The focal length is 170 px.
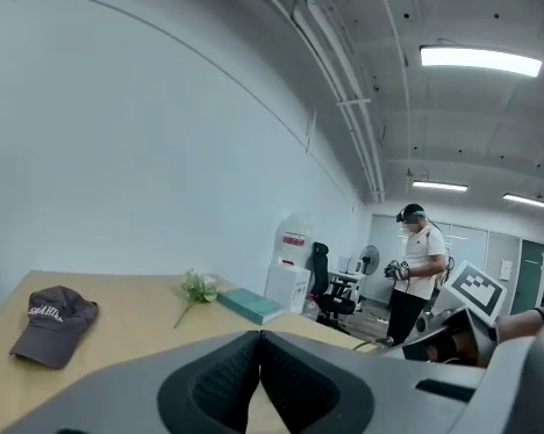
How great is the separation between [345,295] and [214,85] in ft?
10.81

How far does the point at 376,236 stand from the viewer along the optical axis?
524.9cm

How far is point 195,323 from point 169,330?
99 millimetres

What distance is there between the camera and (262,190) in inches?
63.58

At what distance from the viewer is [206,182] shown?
115.6 cm

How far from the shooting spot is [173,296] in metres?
0.64

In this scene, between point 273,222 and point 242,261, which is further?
point 273,222

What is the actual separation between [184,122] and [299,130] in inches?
58.51

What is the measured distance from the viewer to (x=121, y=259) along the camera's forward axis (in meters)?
0.72

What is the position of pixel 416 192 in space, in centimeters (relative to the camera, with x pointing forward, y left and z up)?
(482.1, -457.1, 93.5)

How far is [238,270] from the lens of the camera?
1.42m

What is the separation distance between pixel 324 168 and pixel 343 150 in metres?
1.19

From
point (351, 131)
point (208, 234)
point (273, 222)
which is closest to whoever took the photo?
point (208, 234)

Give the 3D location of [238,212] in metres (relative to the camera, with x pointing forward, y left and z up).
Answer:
(1.404, 0.265, 0.036)

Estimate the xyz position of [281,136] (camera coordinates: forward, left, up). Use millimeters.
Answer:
(1824, -108, 855)

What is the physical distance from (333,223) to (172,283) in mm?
2914

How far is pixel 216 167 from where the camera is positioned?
3.999 feet

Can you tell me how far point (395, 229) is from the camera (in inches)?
195.31

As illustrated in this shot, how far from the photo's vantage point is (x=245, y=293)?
0.81 metres

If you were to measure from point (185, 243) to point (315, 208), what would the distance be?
193.9cm

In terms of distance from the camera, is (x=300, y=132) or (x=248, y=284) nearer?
(x=248, y=284)

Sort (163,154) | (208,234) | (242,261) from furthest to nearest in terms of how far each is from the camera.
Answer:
(242,261), (208,234), (163,154)

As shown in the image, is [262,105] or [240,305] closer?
[240,305]
